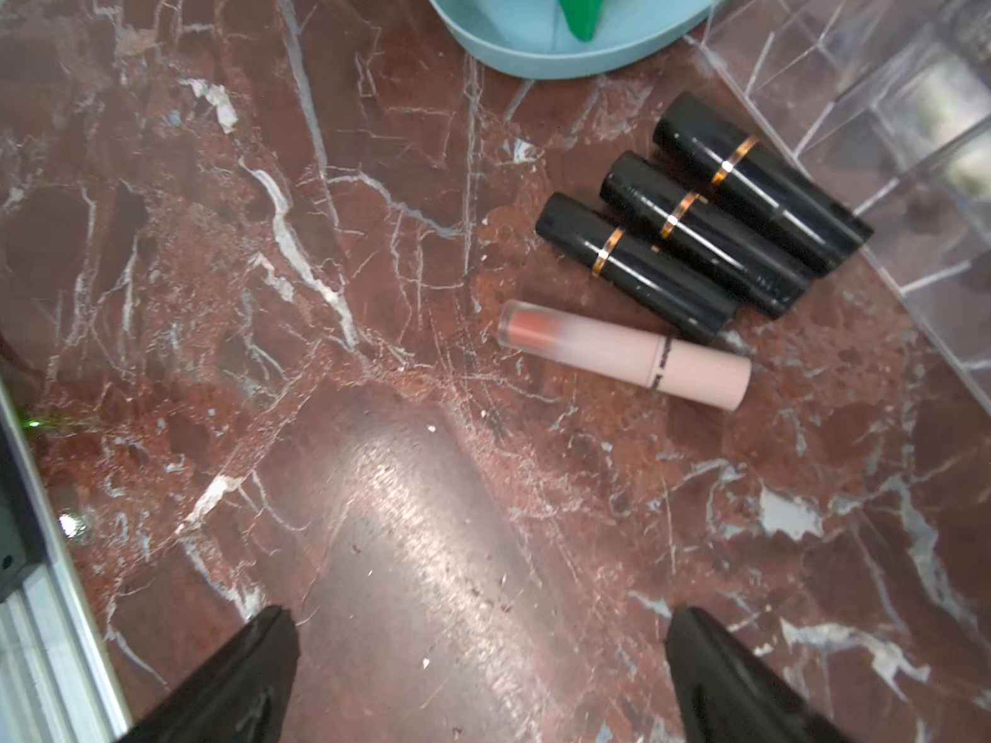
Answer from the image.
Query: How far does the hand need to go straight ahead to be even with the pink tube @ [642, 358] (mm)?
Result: around 81 millimeters
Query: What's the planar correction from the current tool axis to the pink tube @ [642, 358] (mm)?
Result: right: 59 millimeters, up: 25 millimeters
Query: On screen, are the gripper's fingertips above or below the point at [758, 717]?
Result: above
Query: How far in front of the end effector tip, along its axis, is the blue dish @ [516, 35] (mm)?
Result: around 175 millimeters
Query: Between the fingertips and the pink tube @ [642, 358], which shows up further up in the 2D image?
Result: the pink tube @ [642, 358]
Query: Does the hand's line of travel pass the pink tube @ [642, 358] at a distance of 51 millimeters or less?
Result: no
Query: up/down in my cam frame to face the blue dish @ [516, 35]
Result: up
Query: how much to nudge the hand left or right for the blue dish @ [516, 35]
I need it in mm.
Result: right: 15 millimeters
